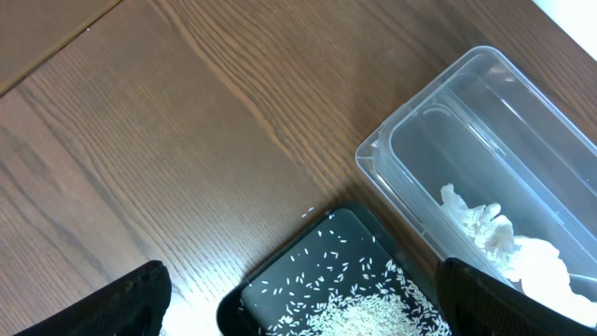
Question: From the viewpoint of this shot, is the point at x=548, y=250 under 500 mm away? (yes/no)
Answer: yes

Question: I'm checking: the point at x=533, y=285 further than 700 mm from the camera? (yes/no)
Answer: no

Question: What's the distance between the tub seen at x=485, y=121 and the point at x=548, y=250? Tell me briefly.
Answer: Close to 152 mm.

